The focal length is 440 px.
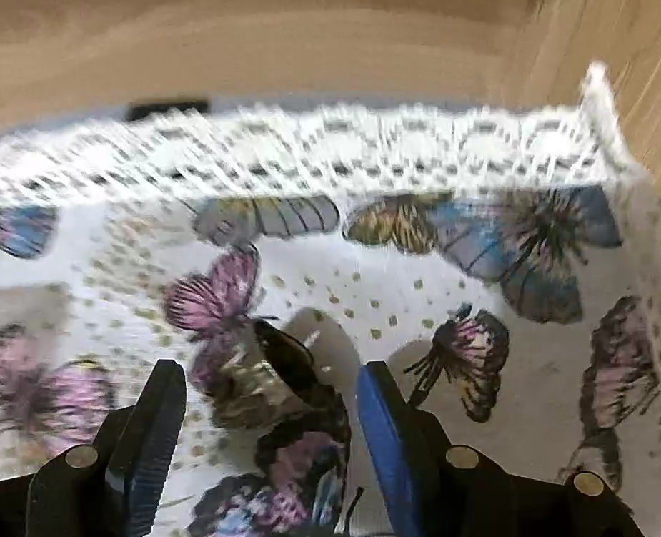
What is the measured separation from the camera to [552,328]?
0.145m

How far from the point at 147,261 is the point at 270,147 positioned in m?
0.062

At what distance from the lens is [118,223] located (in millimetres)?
152

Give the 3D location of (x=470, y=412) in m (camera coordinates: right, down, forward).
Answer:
(0.046, 0.045, 0.131)

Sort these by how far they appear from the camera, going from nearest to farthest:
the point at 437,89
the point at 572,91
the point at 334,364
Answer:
the point at 334,364
the point at 572,91
the point at 437,89

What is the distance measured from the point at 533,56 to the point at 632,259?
12.7cm

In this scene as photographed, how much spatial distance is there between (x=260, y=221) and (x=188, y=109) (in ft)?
0.186

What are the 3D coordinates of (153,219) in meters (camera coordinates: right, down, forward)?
(-0.065, -0.019, 0.155)

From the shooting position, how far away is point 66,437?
0.110 m

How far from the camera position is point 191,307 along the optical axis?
0.140 meters

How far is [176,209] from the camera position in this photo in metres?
0.158

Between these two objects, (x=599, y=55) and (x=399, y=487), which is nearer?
(x=399, y=487)

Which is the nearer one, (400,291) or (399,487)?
(399,487)

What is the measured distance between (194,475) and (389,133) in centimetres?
13.8

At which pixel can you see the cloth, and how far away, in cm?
(424,292), 15.2 cm

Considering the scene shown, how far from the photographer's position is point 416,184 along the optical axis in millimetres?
169

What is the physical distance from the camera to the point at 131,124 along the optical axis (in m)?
0.150

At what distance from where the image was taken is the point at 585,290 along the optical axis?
0.491 ft
